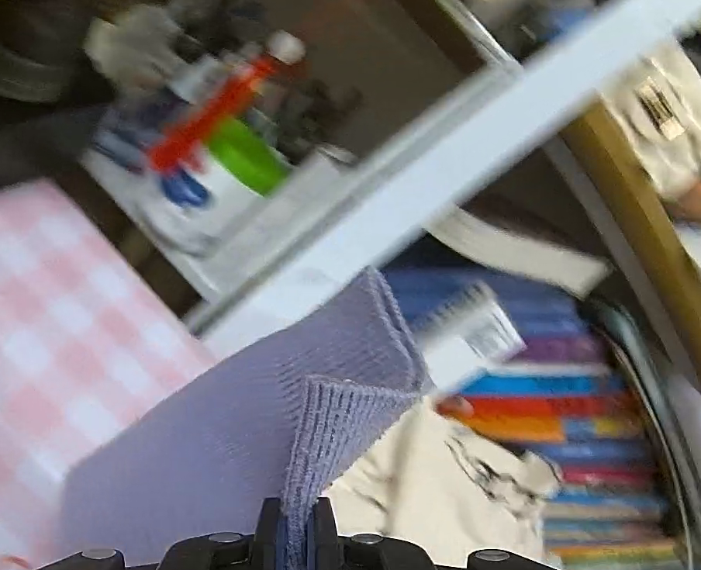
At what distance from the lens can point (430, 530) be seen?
0.415 m

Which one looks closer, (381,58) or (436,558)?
(436,558)

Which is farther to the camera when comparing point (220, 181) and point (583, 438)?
point (583, 438)

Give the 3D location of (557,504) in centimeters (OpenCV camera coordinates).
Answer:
(21.4, 21.4, 53.1)

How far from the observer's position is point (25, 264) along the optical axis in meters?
0.314

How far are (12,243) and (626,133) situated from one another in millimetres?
412

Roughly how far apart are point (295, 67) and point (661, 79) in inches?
13.93

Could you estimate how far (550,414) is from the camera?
19.96 inches

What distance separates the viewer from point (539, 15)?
406mm

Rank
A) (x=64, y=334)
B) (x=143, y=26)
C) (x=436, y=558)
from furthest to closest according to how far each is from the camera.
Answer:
(x=143, y=26) > (x=436, y=558) > (x=64, y=334)

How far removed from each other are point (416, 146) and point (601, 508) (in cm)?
40.7

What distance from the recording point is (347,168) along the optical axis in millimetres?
458

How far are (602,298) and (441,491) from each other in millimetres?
217

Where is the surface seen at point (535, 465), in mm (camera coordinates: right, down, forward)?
(172, 160, 495)

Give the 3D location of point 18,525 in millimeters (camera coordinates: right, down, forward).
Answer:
(-143, 100, 204)

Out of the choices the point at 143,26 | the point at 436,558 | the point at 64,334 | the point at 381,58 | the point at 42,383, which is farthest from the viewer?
the point at 381,58

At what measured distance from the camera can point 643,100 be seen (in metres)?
0.358

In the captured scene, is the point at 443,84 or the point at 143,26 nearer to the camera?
the point at 143,26

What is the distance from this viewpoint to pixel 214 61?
0.525 m

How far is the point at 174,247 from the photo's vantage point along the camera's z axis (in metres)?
0.474

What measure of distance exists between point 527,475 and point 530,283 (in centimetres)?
17.1

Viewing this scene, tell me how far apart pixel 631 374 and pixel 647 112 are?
22.8 centimetres

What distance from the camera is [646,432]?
0.509 metres
